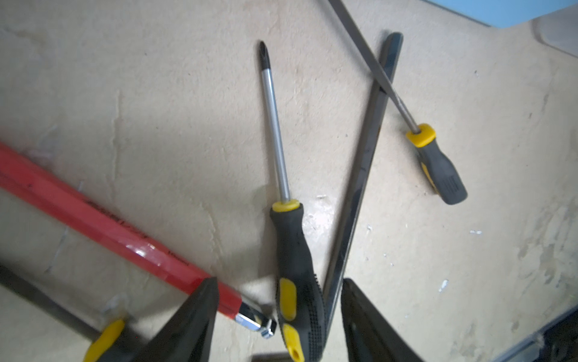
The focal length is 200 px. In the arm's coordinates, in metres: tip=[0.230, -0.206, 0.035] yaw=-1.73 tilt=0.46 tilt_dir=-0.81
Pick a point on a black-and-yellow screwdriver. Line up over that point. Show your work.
Black-and-yellow screwdriver: pixel (299, 297)
Where the gripper would land: (264, 265)
Error right in the picture ≈ 0.015 m
Error up in the picture ≈ -0.009 m
Picture right, in the arm's axes = (cos(yaw), sin(yaw)) = (cos(-1.73), sin(-1.73)) = (-0.159, -0.987)
Picture up, in the arm's axes = (-sin(yaw), cos(yaw)) = (0.987, -0.159)
Move = error right · picture right + error up · picture up = 0.015 · (-0.159, -0.987) + (-0.009) · (0.987, -0.159) = (-0.011, -0.013) m
New position = tip + move = (0.230, -0.206) + (-0.011, -0.013) = (0.219, -0.219) m
Distance to move = √((-0.011)² + (-0.013)²) = 0.017 m
Already lined up (within 0.02 m)? 0.017 < 0.02, so yes
